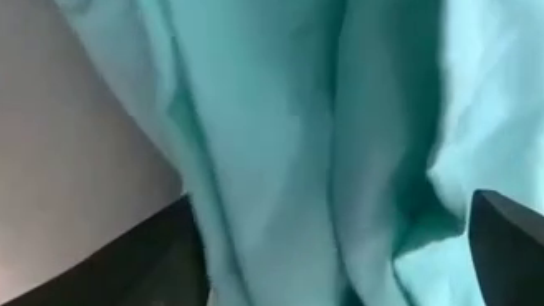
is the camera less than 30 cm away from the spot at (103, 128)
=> yes
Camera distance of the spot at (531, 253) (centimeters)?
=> Somewhere near 8.2 cm.
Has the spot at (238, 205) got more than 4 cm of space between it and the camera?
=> yes
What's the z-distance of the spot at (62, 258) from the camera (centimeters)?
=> Roughly 15.4 cm.
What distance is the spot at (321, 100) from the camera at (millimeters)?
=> 106 mm or so.
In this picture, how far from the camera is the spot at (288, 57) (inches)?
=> The camera is 4.1 in from the spot at (288, 57).
